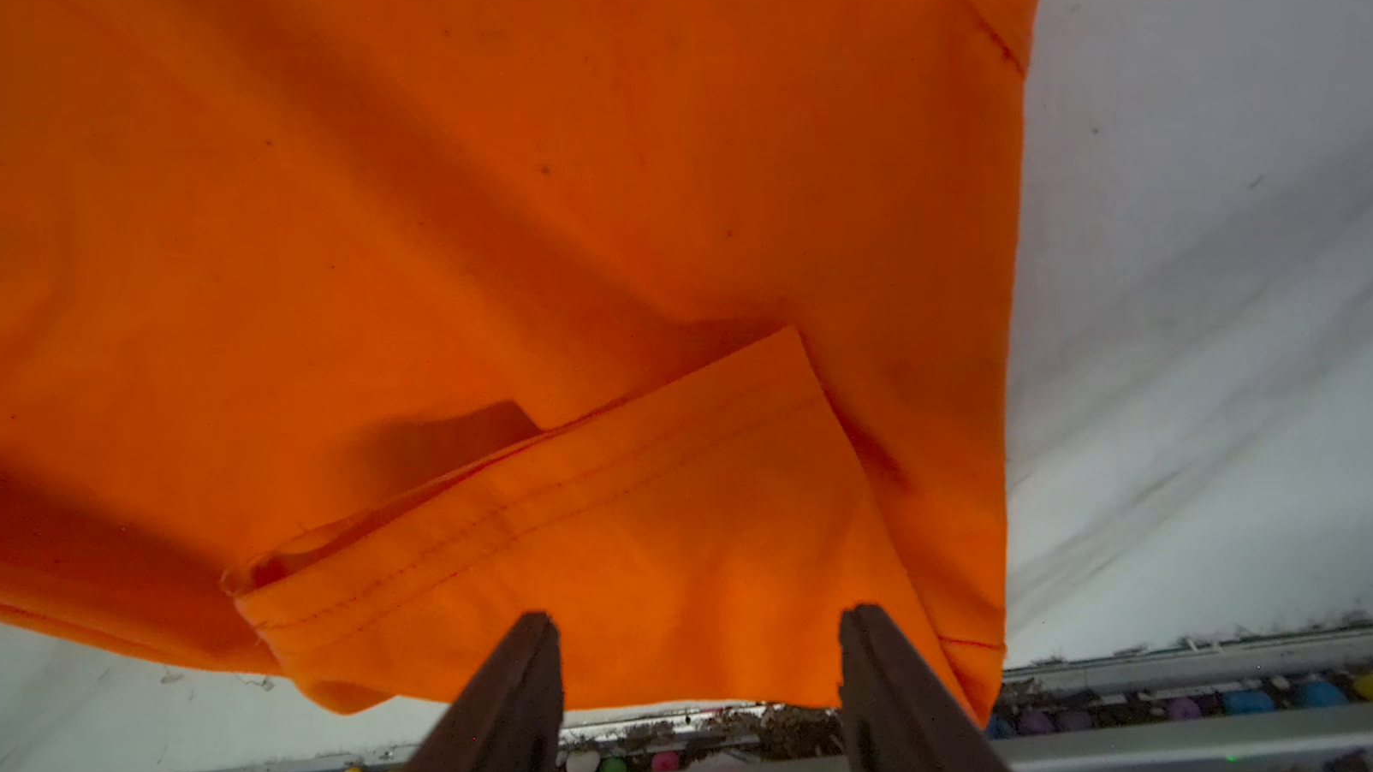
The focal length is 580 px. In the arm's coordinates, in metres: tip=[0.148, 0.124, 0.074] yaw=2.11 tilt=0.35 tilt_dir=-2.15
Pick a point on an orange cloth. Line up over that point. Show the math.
Orange cloth: at (451, 168)
Spot straight below the gripper: (731, 500)
Offset right in the picture ≈ -0.070 m
Offset up in the picture ≈ 0.076 m
Picture right, in the arm's axes = (cos(yaw), sin(yaw)) = (cos(2.11), sin(2.11)) = (-0.513, 0.858)
Picture up, in the arm's axes = (-sin(yaw), cos(yaw)) = (-0.858, -0.513)
Move = offset right × picture right + offset up × picture up = -0.070 × (-0.513, 0.858) + 0.076 × (-0.858, -0.513) = (-0.029, -0.099) m
New position = tip + move = (0.148, 0.124) + (-0.029, -0.099) = (0.119, 0.025) m
Length of the move = √((-0.029)² + (-0.099)²) = 0.103 m
Already lined up (within 0.02 m)? 0.103 ≥ 0.02, so no
